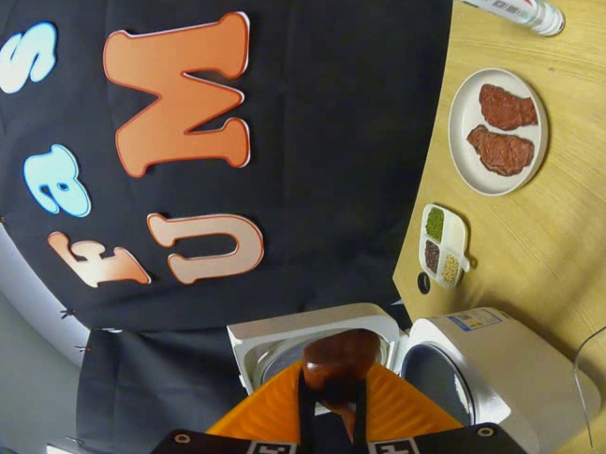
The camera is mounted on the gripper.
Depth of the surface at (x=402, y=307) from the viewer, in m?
About 1.138 metres
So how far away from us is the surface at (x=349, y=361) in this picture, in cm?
About 10.5 centimetres
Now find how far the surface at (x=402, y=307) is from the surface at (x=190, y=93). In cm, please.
About 111.8 centimetres
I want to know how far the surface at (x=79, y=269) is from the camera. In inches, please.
About 30.9 inches
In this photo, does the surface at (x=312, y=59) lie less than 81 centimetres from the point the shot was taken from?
Yes
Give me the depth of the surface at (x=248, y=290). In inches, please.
About 36.2 inches
